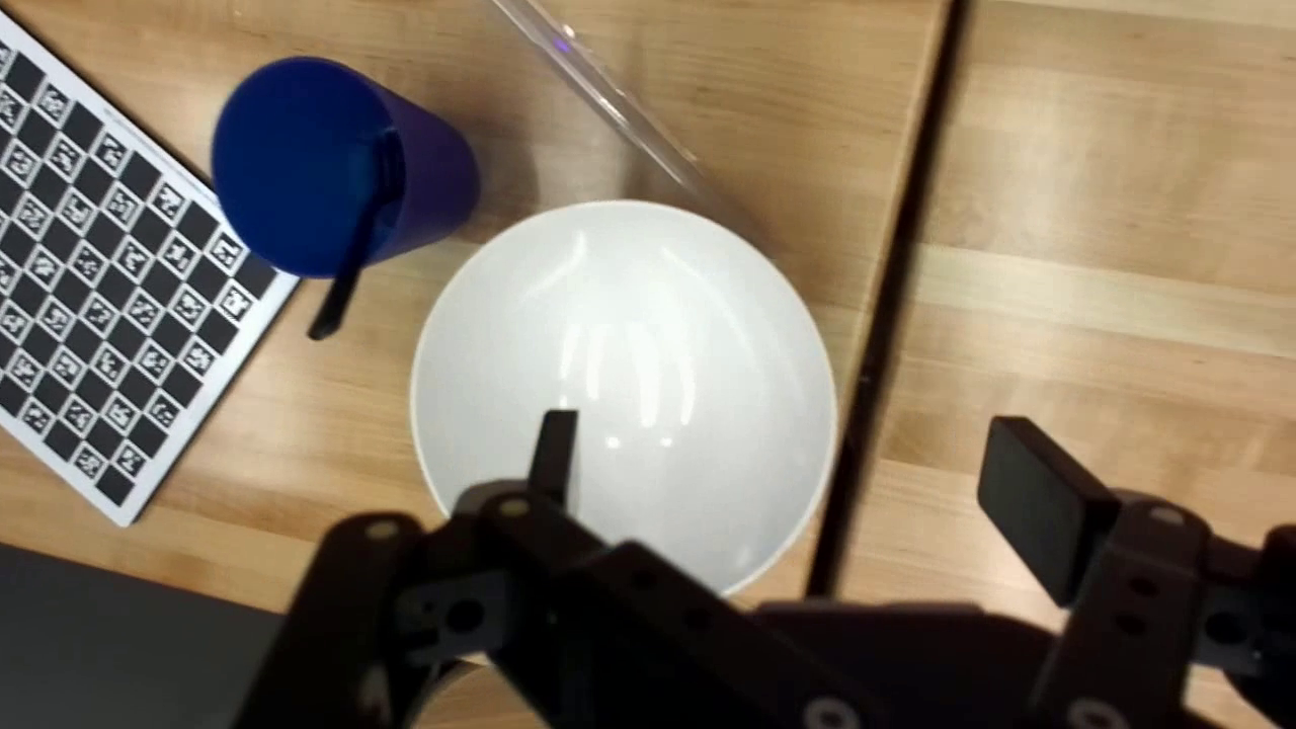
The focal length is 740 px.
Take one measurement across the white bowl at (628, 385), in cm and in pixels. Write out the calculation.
Real span ≈ 17.0 cm
Edge pixels: (425, 321), (835, 441)
Apparent span = √((835 − 425)² + (441 − 321)²) = 427 px
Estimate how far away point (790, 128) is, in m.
0.34
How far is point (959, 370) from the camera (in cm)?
35.1
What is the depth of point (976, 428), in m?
0.35
